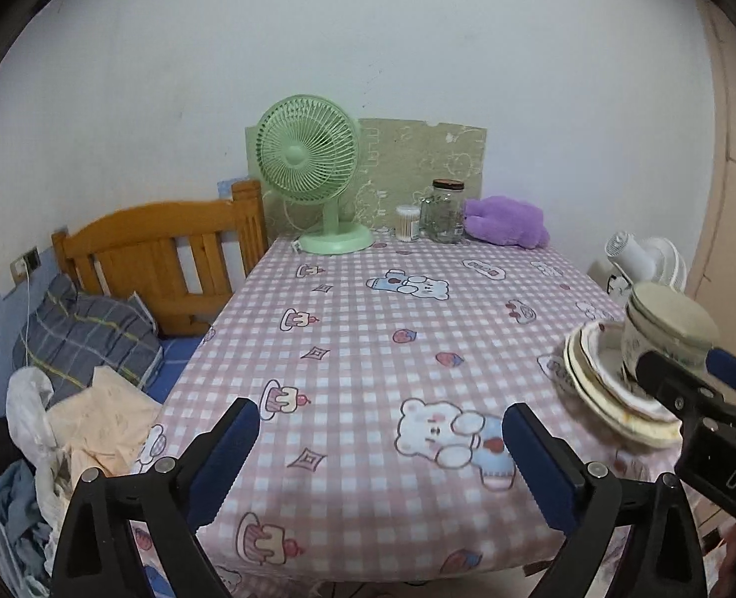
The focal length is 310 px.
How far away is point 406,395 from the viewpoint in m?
0.29

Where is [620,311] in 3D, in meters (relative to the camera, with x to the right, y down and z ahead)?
(0.468, 0.017, 0.425)

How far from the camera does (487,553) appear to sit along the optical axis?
0.491ft

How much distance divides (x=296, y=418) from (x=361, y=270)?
0.33m

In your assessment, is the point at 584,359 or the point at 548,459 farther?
the point at 584,359

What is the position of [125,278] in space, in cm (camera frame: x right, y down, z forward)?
(-82.0, -8.3, 79.4)

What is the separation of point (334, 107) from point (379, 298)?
333 mm

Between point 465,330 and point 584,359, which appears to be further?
point 465,330

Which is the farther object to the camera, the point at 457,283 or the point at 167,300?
the point at 167,300

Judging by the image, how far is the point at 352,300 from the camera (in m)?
0.46

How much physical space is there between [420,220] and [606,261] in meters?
0.69

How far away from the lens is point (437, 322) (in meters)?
0.41

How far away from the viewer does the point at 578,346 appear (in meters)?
0.28

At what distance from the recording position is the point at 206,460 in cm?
6.8

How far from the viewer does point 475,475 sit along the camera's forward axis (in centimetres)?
21.1

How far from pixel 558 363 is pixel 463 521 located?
240mm

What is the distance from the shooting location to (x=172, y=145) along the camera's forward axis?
62.9 centimetres
